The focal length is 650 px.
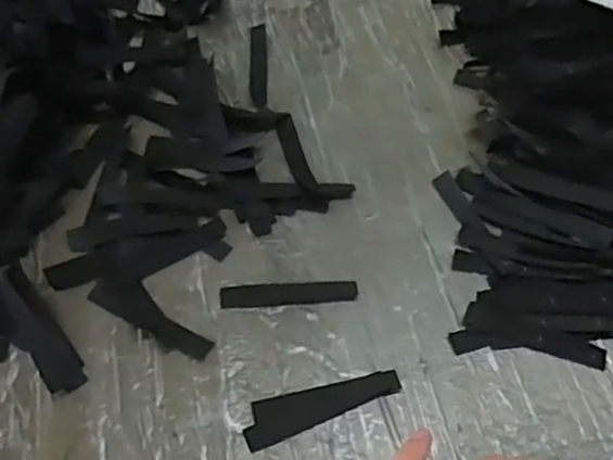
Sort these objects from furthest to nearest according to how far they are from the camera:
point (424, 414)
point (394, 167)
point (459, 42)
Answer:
point (459, 42)
point (394, 167)
point (424, 414)

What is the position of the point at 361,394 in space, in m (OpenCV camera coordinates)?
(0.034, 0.102, 0.403)

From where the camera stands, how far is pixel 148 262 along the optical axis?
0.45 meters

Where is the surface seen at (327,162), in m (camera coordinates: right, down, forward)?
(0.016, -0.052, 0.501)

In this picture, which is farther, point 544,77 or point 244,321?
point 544,77

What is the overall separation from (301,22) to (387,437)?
0.37m

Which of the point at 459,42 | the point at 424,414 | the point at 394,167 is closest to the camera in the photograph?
the point at 424,414

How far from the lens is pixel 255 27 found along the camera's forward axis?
0.57m

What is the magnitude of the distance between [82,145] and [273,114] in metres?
0.15

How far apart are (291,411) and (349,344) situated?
0.187 feet

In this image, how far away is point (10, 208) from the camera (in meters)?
0.45

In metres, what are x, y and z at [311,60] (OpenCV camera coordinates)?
(0.005, -0.145, 0.556)

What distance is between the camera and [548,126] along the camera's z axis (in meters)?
0.49

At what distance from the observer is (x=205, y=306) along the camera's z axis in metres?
0.43

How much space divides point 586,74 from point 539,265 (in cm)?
16.6

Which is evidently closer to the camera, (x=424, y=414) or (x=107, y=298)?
(x=424, y=414)

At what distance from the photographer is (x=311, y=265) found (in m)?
0.45

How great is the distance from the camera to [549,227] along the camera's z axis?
0.46 m

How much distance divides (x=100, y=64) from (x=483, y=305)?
1.168ft

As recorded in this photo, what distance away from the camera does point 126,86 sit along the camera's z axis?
20.97 inches

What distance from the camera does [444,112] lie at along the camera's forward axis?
52.5 centimetres

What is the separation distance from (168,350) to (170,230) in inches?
3.60

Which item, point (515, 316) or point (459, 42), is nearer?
point (515, 316)
